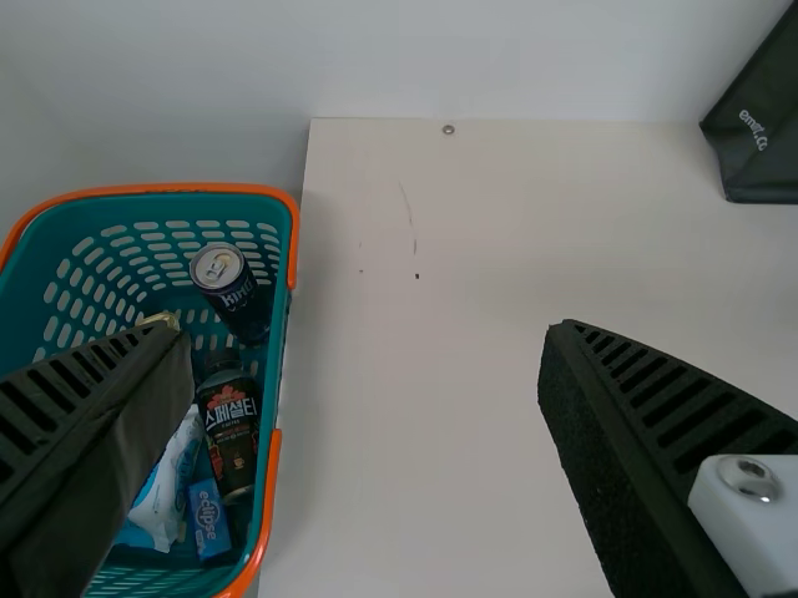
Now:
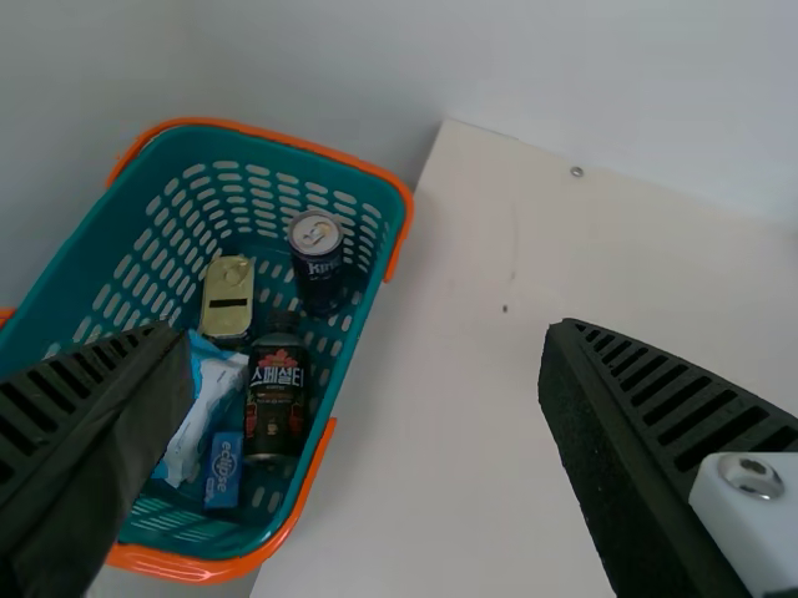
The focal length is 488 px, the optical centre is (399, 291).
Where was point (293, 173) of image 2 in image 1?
[181, 217]
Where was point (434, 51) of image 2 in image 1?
[275, 61]
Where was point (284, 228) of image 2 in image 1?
[190, 272]
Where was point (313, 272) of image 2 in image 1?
[229, 303]
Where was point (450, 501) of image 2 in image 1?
[418, 468]
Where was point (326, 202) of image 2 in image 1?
[222, 234]
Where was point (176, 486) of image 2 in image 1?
[167, 550]
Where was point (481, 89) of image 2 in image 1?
[332, 82]
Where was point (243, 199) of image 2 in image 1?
[145, 258]
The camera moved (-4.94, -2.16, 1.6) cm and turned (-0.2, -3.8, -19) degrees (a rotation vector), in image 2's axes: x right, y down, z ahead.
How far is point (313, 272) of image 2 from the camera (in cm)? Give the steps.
In image 1: (229, 303)
Lens distortion: small
Corrected for the turn = (229, 303) rotated by (0.2, 3.8, 19) degrees = (269, 251)
Parallax in x = 269 − 313 = -44 px
Pixels from centre = 269 − 399 = -130 px
Depth = (focal length × move right − pixels from centre × move ahead) / parallax = (488 × (-4.94) − (-130) × 1.6) / (-44) = (-2410.72 − (-208)) / (-44) = -2202.72 / (-44) = 50.1 cm
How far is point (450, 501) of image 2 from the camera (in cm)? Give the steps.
In image 1: (418, 468)
Lens distortion: small
Corrected for the turn = (418, 468) rotated by (0.2, 3.8, 19) degrees = (391, 468)
Parallax in x = 391 − 450 = -59 px
Pixels from centre = 391 − 399 = -8 px
Depth = (focal length × move right − pixels from centre × move ahead) / parallax = (488 × (-4.94) − (-8) × 1.6) / (-59) = (-2410.72 − (-12.8)) / (-59) = -2397.92 / (-59) = 40.6 cm
